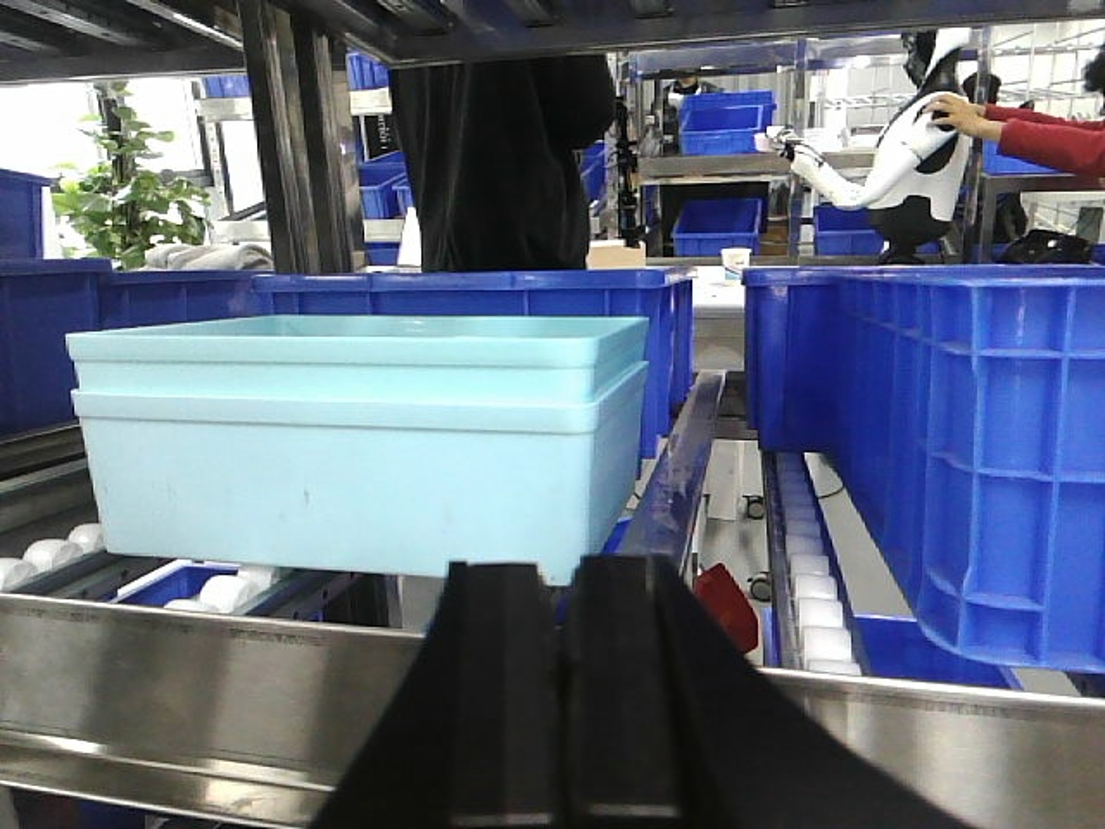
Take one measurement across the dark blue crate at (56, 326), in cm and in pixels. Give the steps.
Physical size: about 16.4 cm
Opposite edges: (56, 261), (56, 422)
Size in the image = 422 - 261 = 161 px
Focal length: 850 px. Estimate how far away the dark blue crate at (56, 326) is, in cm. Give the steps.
Distance = focal length * physical size / size in the image = 850 * 16.4 / 161 = 86.6 cm
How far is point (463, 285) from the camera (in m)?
0.72
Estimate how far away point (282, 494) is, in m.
0.46
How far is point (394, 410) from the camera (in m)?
0.43
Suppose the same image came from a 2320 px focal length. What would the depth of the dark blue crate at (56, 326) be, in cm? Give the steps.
Distance = focal length * physical size / size in the image = 2320 * 16.4 / 161 = 236.3 cm
